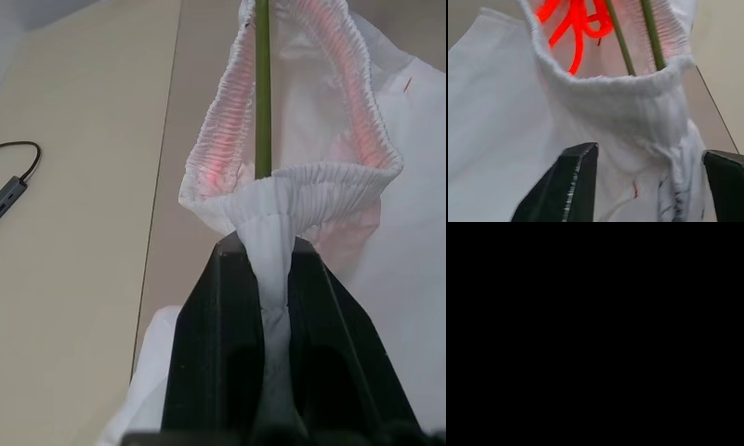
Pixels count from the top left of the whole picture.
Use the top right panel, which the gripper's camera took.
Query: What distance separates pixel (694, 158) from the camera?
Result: about 9.0 cm
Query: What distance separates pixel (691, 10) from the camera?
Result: about 13.4 cm
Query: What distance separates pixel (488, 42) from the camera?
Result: about 29.8 cm
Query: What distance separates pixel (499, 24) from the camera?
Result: about 31.0 cm
